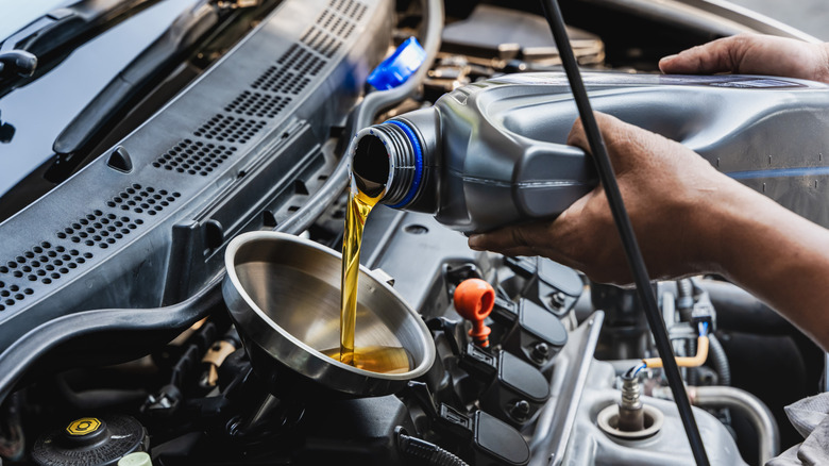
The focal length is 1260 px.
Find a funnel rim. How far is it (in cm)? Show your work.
Position in the image: (301, 344)
Endpoints: (224, 259), (426, 369)
Size in the image = sqrt((426 - 224)**2 + (369 - 259)**2) = 230 px
Actual size ~ 12.4 cm
Depth = focal length * actual size / size in the image = 1260 * 12.4 / 230 = 67.9 cm
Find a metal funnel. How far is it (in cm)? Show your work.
Position in the image: (309, 317)
Endpoints: (226, 266), (420, 375)
Size in the image = sqrt((420 - 226)**2 + (375 - 266)**2) = 223 px
Actual size ~ 12.6 cm
Depth = focal length * actual size / size in the image = 1260 * 12.6 / 223 = 71.2 cm
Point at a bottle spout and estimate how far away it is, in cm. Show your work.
Position in the image: (395, 159)
Endpoints: (376, 197), (425, 109)
Size in the image = sqrt((425 - 376)**2 + (197 - 109)**2) = 101 px
Actual size ~ 5.4 cm
Depth = focal length * actual size / size in the image = 1260 * 5.4 / 101 = 67.4 cm
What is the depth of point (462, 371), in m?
0.840
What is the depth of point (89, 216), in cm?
73.3
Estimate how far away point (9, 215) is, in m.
0.718
